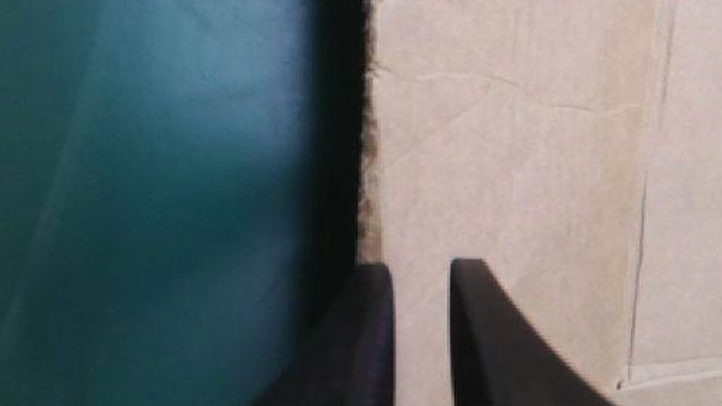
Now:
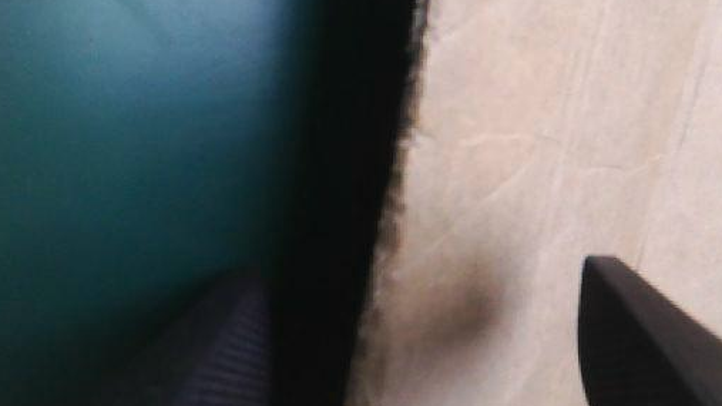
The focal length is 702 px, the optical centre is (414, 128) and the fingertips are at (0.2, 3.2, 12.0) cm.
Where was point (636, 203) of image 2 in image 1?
[615, 143]
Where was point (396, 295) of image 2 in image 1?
[381, 189]
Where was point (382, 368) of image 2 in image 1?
[379, 244]
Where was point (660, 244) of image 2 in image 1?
[662, 187]
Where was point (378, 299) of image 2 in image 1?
[367, 192]
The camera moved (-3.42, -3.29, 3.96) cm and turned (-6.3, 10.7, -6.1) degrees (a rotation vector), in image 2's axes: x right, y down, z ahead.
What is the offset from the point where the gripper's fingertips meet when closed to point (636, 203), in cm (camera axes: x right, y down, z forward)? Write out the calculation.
In image 1: (615, 143)
Lens distortion: small
Without the rotation = (615, 143) rotated by (6.3, -10.7, 6.1) degrees = (481, 80)
Disparity in x = 481 − 636 = -155 px
Pixels from centre = 481 − 414 = 67 px
Depth = (focal length × move right − pixels from centre × move ahead) / disparity = (702 × (-3.42) − 67 × 3.96) / (-155) = (-2400.84 − 265.32) / (-155) = -2666.16 / (-155) = 17.2 cm
Right of the camera = (x − centre x) × depth / focal length = (636 − 414) × 17.2 / 702 = 5.4 cm
Down from the camera = (y − centre y) × depth / focal length = (203 − 128) × 17.2 / 702 = 1.8 cm
Offset = (right, down, depth) − fingertips = (5.4, 1.8, 17.2) − (0.2, 3.2, 12.0) = (5.2, -1.4, 5.2) cm
Between the fingers? no
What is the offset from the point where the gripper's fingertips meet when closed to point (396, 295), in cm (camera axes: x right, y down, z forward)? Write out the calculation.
In image 1: (381, 189)
Lens distortion: small
Without the rotation = (381, 189) rotated by (6.3, -10.7, 6.1) degrees = (245, 101)
Disparity in y = 101 − 295 = -194 px
Pixels from centre = 101 − 128 = -27 px
Depth = (focal length × move down − pixels from centre × move ahead) / disparity = (702 × (-3.29) − (-27) × 3.96) / (-194) = (-2309.58 − (-106.92)) / (-194) = -2202.66 / (-194) = 11.4 cm
Right of the camera = (x − centre x) × depth / focal length = (396 − 414) × 11.4 / 702 = -0.3 cm
Down from the camera = (y − centre y) × depth / focal length = (295 − 128) × 11.4 / 702 = 2.7 cm
Offset = (right, down, depth) − fingertips = (-0.3, 2.7, 11.4) − (0.2, 3.2, 12.0) = (-0.5, -0.5, -0.6) cm
Between the fingers? yes
